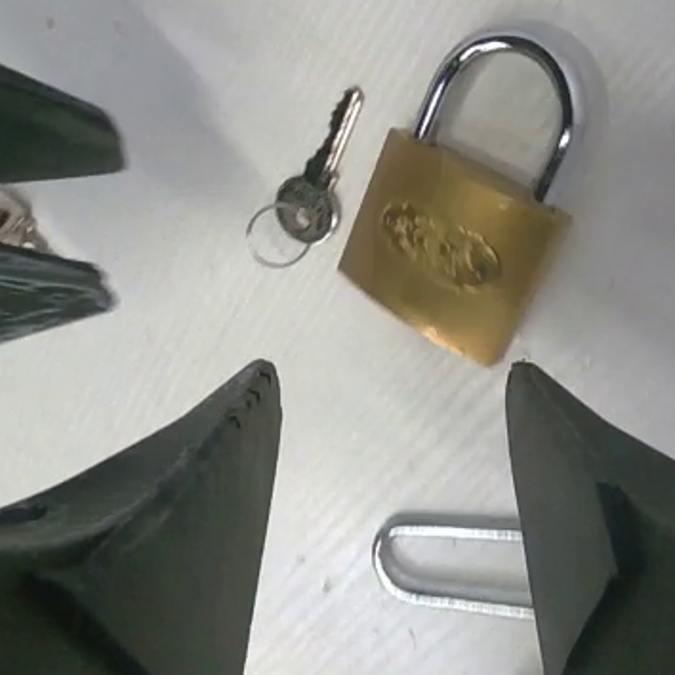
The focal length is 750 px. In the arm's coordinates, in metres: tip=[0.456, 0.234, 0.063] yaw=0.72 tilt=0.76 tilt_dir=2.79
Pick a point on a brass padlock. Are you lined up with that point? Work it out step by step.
Brass padlock: pixel (450, 245)
Where the gripper would land if it went straight down: (445, 340)
Offset right in the picture ≈ 0.001 m
Offset up in the picture ≈ 0.023 m
Picture right, in the arm's axes = (cos(yaw), sin(yaw)) = (cos(0.72), sin(0.72)) = (0.752, 0.659)
Picture up, in the arm's axes = (-sin(yaw), cos(yaw)) = (-0.659, 0.752)
Move = offset right · picture right + offset up · picture up = 0.001 · (0.752, 0.659) + 0.023 · (-0.659, 0.752) = (-0.014, 0.018) m
Goal = tip + move = (0.456, 0.234) + (-0.014, 0.018) = (0.442, 0.252) m
Distance to move = √((-0.014)² + 0.018²) = 0.023 m
Lined up (within 0.02 m)? 0.023 ≥ 0.02, so no
